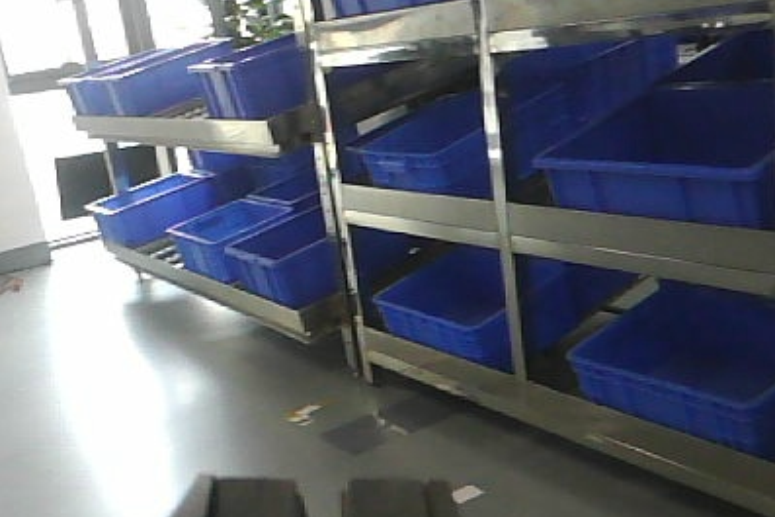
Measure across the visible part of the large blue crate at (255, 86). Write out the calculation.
True size ≈ 20.4 cm
Endpoints: (245, 49), (264, 117)
Size in pixels = √((264 - 245)² + (117 - 49)²) = 71 px
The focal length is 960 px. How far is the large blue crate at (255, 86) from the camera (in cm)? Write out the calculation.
Distance from the camera = focal length × true size / size in pixels = 960 × 20.4 / 71 = 275.8 cm
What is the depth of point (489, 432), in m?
2.301
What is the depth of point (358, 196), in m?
2.447
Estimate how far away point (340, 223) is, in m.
2.573
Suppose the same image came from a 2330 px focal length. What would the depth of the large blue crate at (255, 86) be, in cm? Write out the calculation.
Distance from the camera = focal length × true size / size in pixels = 2330 × 20.4 / 71 = 669.5 cm
